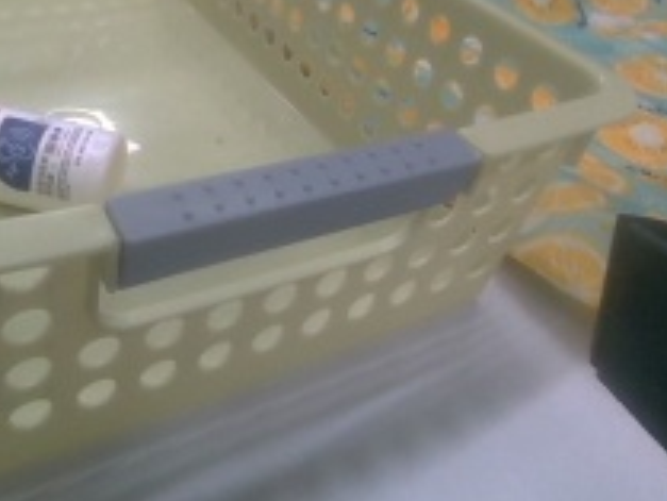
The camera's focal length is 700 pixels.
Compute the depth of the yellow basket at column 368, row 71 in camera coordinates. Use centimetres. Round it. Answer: 26 centimetres.
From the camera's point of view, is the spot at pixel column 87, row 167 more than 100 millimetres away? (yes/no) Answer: Yes.
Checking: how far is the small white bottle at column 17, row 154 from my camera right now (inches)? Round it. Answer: 8 inches.
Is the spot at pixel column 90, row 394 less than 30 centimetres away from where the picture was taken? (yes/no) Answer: Yes.
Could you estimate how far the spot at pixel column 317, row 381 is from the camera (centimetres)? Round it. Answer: 20 centimetres.
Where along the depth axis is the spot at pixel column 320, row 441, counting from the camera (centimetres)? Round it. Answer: 19 centimetres.
